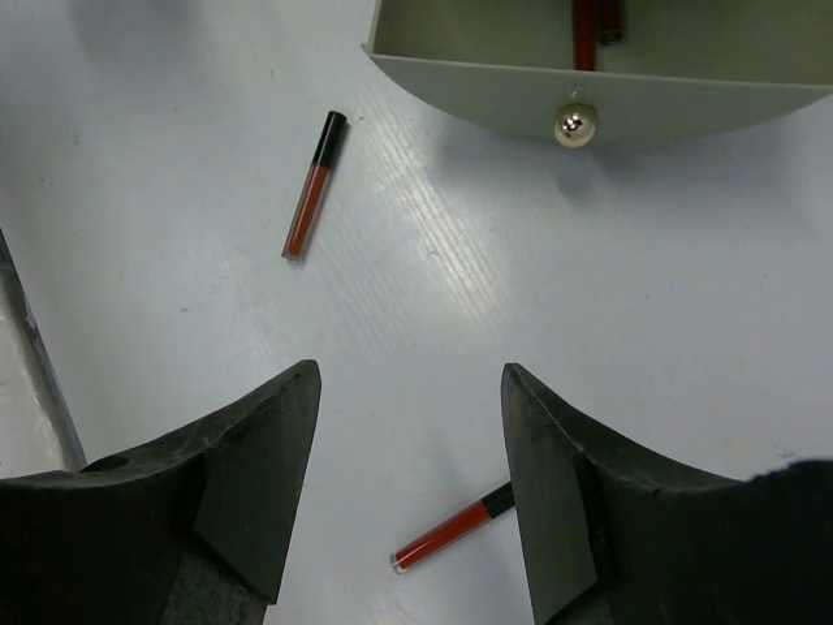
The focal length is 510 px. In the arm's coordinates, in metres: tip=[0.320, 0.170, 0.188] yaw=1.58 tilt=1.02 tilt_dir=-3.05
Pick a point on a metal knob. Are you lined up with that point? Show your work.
Metal knob: at (577, 120)
Where the gripper would land if lowered straight down: (457, 380)
Offset right in the image ≈ 0.068 m
Offset up in the image ≈ 0.131 m
Image right, in the arm's axes = (cos(yaw), sin(yaw)) = (cos(1.58), sin(1.58)) = (-0.009, 1.000)
Image up, in the arm's axes = (-sin(yaw), cos(yaw)) = (-1.000, -0.009)
Move = offset right × image right + offset up × image up = 0.068 × (-0.009, 1.000) + 0.131 × (-1.000, -0.009) = (-0.132, 0.067) m
New position = tip + move = (0.320, 0.170) + (-0.132, 0.067) = (0.188, 0.237) m
Distance to move = √((-0.132)² + 0.067²) = 0.148 m
Lined up (within 0.02 m)? 0.148 ≥ 0.02, so no
